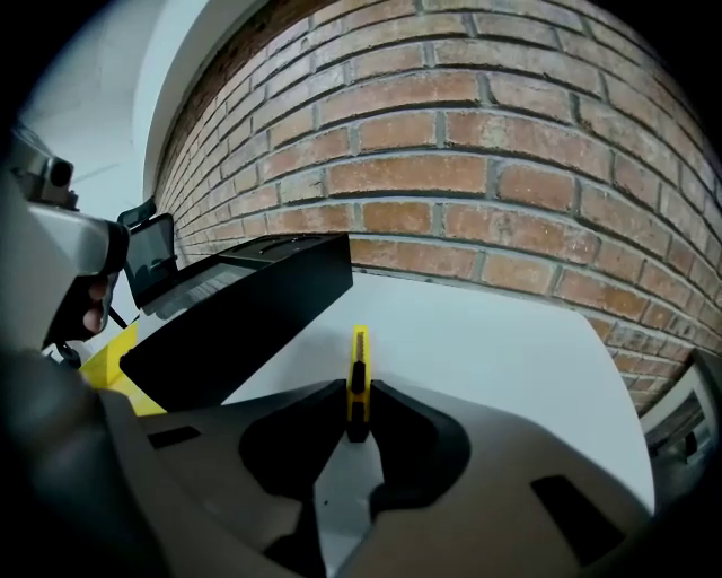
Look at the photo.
Report the depth value at pixel (253, 165). [centimetres] Answer: Roughly 28.7cm.
Let me know the depth of pixel (424, 264). [centimetres] Answer: Roughly 24.5cm.
Could you tell me how far apart pixel (482, 229) and pixel (334, 350) really are? [centimetres] Answer: Roughly 23.0cm.
checking depth order, pixel (267, 192) or pixel (377, 359) nearer the camera? Answer: Pixel (377, 359).
the depth at pixel (482, 229)? [centimetres] Answer: Roughly 18.6cm.
